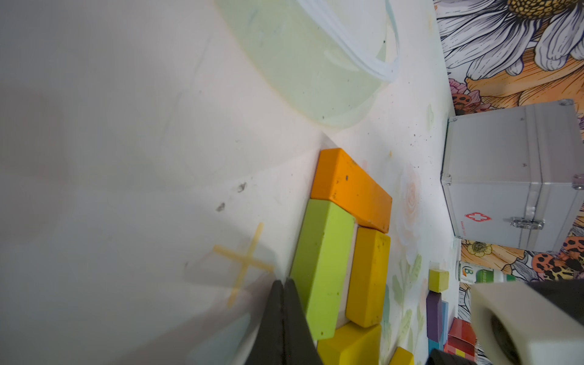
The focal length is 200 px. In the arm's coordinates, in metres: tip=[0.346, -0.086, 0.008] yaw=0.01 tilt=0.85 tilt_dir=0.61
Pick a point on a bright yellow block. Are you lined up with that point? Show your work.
Bright yellow block: pixel (350, 344)
Spot straight below the gripper: (279, 288)
Error right in the image ≈ 0.043 m
Error up in the image ≈ -0.040 m
Image right, in the arm's axes = (cos(yaw), sin(yaw)) = (cos(0.01), sin(0.01)) = (1.000, 0.010)
Image up, in the arm's axes = (-sin(yaw), cos(yaw)) = (-0.010, 1.000)
Move = error right × image right + error up × image up = 0.043 × (1.000, 0.010) + (-0.040) × (-0.010, 1.000) = (0.043, -0.040) m
New position = tip + move = (0.346, -0.086) + (0.043, -0.040) = (0.389, -0.126) m
Distance to move = √(0.043² + (-0.040)²) = 0.059 m
Lined up (within 0.02 m)? 0.059 ≥ 0.02, so no
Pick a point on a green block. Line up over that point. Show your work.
Green block: pixel (321, 269)
Spot straight below the gripper: (279, 288)
Error right in the image ≈ 0.016 m
Error up in the image ≈ 0.009 m
Image right, in the arm's axes = (cos(yaw), sin(yaw)) = (cos(0.01), sin(0.01)) = (1.000, 0.010)
Image up, in the arm's axes = (-sin(yaw), cos(yaw)) = (-0.010, 1.000)
Move = error right × image right + error up × image up = 0.016 × (1.000, 0.010) + 0.009 × (-0.010, 1.000) = (0.016, 0.009) m
New position = tip + move = (0.346, -0.086) + (0.016, 0.009) = (0.362, -0.077) m
Distance to move = √(0.016² + 0.009²) = 0.018 m
Lined up to begin with (within 0.02 m)? 0.018 < 0.02, so yes
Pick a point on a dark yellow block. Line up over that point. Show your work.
Dark yellow block: pixel (368, 278)
Spot straight below the gripper: (279, 288)
Error right in the image ≈ 0.071 m
Error up in the image ≈ -0.016 m (measured in the arm's xy plane; from this camera angle, the point appears above the landing spot)
Image right, in the arm's axes = (cos(yaw), sin(yaw)) = (cos(0.01), sin(0.01)) = (1.000, 0.010)
Image up, in the arm's axes = (-sin(yaw), cos(yaw)) = (-0.010, 1.000)
Move = error right × image right + error up × image up = 0.071 × (1.000, 0.010) + (-0.016) × (-0.010, 1.000) = (0.071, -0.015) m
New position = tip + move = (0.346, -0.086) + (0.071, -0.015) = (0.417, -0.101) m
Distance to move = √(0.071² + (-0.015)²) = 0.073 m
Lined up to begin with (within 0.02 m)? 0.073 ≥ 0.02, so no
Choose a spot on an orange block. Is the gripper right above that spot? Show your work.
Orange block: pixel (350, 189)
Spot straight below the gripper: (279, 288)
Error right in the image ≈ 0.044 m
Error up in the image ≈ 0.043 m
Image right, in the arm's axes = (cos(yaw), sin(yaw)) = (cos(0.01), sin(0.01)) = (1.000, 0.010)
Image up, in the arm's axes = (-sin(yaw), cos(yaw)) = (-0.010, 1.000)
Move = error right × image right + error up × image up = 0.044 × (1.000, 0.010) + 0.043 × (-0.010, 1.000) = (0.044, 0.043) m
New position = tip + move = (0.346, -0.086) + (0.044, 0.043) = (0.390, -0.043) m
Distance to move = √(0.044² + 0.043²) = 0.062 m
Lined up (within 0.02 m)? 0.062 ≥ 0.02, so no
